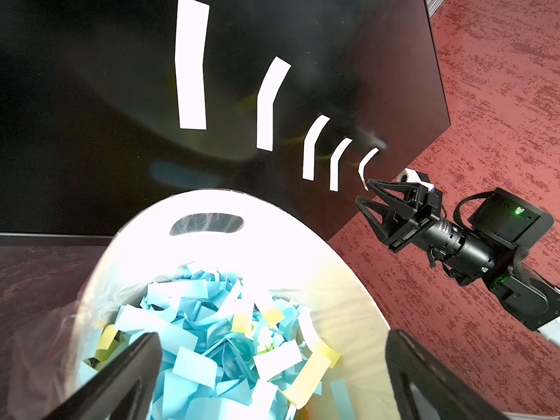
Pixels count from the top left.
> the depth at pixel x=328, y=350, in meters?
0.28 m
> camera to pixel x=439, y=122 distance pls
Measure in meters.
0.44 m
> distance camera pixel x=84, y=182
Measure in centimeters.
19 cm
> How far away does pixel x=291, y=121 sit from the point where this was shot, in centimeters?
25 cm
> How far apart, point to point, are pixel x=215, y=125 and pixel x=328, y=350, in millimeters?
262 mm
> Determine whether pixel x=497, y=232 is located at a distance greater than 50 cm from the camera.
No
